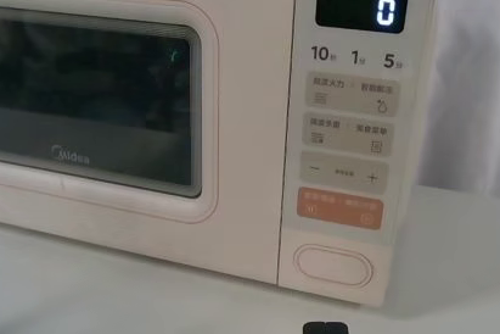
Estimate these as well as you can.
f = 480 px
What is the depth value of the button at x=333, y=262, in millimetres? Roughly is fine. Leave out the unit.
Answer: 344
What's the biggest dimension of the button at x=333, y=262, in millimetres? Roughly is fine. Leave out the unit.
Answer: 57
